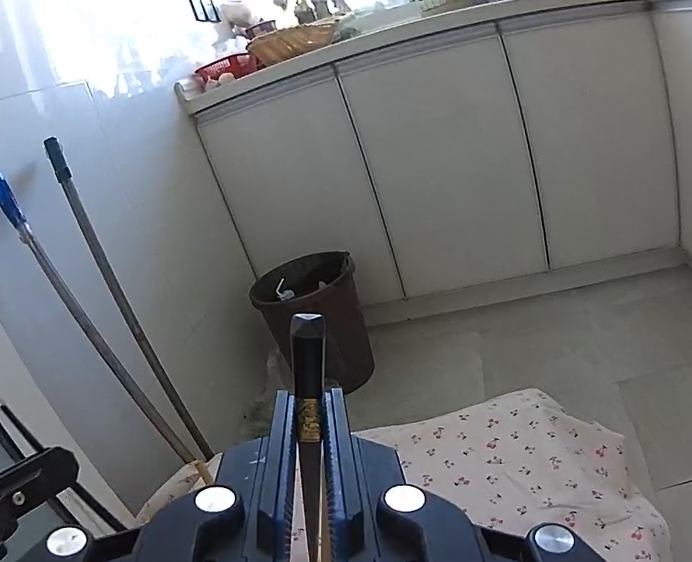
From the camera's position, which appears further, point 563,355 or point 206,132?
point 206,132

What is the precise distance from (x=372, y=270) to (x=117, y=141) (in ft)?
2.42

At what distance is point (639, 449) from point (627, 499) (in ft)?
1.12

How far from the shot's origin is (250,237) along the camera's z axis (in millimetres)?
1323

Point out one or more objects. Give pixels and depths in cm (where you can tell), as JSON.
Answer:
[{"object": "gold band", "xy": [309, 420]}, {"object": "white kitchen cabinets", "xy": [475, 149], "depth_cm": 110.5}]

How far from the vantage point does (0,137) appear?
0.60 meters

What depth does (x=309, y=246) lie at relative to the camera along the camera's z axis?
1305 millimetres

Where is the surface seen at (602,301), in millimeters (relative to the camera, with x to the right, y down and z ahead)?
(695, 52, 1165)

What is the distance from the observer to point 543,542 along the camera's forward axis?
0.07m

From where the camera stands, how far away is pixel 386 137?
1.13m

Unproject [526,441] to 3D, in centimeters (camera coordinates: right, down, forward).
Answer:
(22.0, 19.0, 52.5)

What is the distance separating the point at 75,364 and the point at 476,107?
1003 mm

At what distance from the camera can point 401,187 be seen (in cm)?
118.5

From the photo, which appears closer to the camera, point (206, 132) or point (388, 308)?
point (206, 132)

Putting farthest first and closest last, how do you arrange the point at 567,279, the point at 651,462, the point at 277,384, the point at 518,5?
the point at 567,279, the point at 277,384, the point at 518,5, the point at 651,462

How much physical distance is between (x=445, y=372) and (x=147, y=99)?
3.204 feet

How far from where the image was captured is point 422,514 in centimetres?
7.4

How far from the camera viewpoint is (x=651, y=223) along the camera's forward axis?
3.593 ft
